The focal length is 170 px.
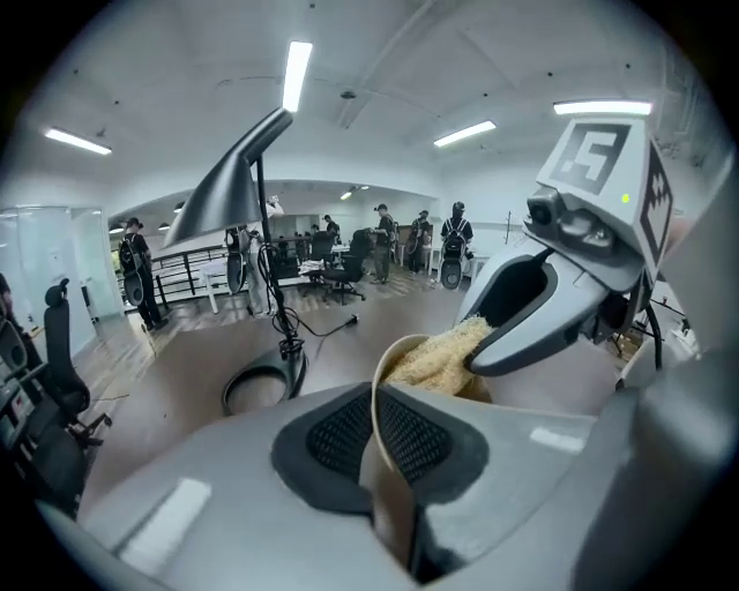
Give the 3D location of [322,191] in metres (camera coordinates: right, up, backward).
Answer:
(-1.145, 2.538, -3.686)

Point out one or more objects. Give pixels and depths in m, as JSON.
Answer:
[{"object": "scrubber", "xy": [439, 356], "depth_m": 0.114}]

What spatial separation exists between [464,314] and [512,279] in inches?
2.06

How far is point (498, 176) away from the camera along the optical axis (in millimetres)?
2693

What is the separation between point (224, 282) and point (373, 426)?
12.632 feet

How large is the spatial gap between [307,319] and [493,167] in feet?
14.813

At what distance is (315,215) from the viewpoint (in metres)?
3.877

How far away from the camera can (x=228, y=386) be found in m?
0.252

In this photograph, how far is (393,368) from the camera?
13.8 centimetres

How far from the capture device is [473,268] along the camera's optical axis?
117.45 inches

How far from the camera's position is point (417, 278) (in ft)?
13.254

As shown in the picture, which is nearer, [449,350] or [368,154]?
[449,350]

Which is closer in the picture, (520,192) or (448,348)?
(448,348)

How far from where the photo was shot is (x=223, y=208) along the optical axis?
0.166 meters

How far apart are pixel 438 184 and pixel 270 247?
506.2 centimetres

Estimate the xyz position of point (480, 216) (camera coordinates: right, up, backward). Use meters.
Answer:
(2.486, 1.834, -3.339)

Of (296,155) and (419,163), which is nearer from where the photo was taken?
(296,155)

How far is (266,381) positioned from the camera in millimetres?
290
